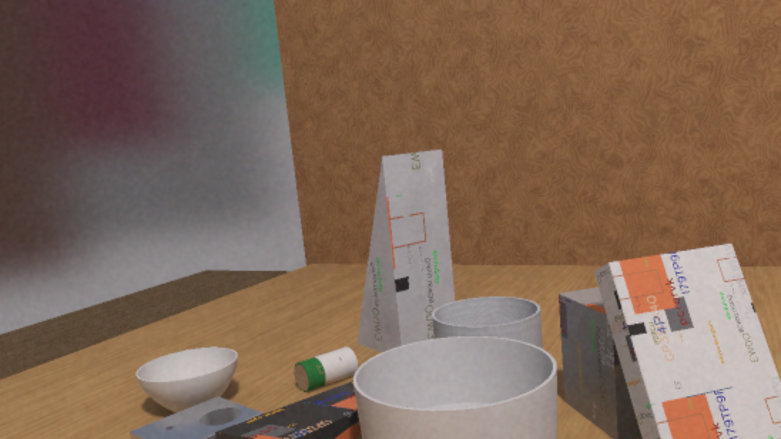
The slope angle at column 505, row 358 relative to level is 87 degrees.
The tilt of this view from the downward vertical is 83 degrees.
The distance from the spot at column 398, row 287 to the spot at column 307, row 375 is 12 centimetres.
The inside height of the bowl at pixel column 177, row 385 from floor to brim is 3 centimetres.
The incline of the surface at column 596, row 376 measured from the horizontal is 90 degrees.
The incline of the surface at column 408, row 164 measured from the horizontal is 90 degrees.
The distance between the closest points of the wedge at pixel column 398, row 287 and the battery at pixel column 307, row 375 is 5 centimetres.
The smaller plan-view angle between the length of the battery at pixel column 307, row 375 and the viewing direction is 54 degrees.
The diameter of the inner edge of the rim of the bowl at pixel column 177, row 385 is 8 centimetres.
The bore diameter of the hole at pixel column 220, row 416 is 3 centimetres.
